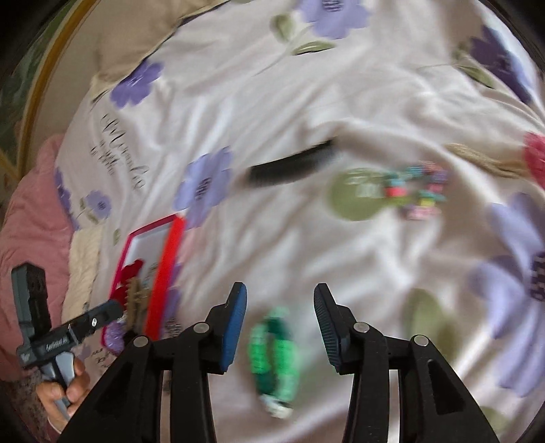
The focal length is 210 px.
The camera sees the spot at pixel column 376, row 255 at a depth of 161 millimeters.
The Euclidean distance from the spot at pixel column 260, row 265 to the spot at pixel column 440, row 310 measures 177 millimeters.
Of the spot at pixel column 387, row 321 and the spot at pixel column 216, row 370, the one sitting further away is the spot at pixel column 387, row 321.
Comparing how far the spot at pixel column 440, row 310 and the spot at pixel column 260, row 265 are from the camera, the nearer is the spot at pixel column 440, row 310.
Judging by eye, the spot at pixel column 298, row 119 is 295 millimeters from the camera.
